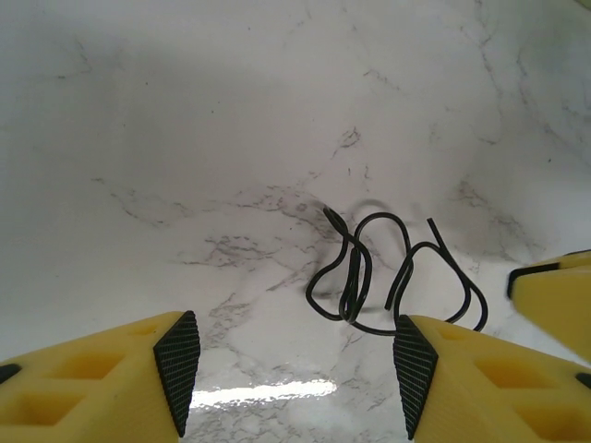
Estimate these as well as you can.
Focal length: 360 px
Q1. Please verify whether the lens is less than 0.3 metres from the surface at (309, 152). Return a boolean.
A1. true

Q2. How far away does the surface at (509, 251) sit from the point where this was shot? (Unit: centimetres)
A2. around 23.7 centimetres

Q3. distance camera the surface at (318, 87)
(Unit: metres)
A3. around 0.173 metres

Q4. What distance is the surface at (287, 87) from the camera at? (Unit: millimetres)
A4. around 166 millimetres

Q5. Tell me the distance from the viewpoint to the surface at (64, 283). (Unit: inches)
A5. around 5.1 inches

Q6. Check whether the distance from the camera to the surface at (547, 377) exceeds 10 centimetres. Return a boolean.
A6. false

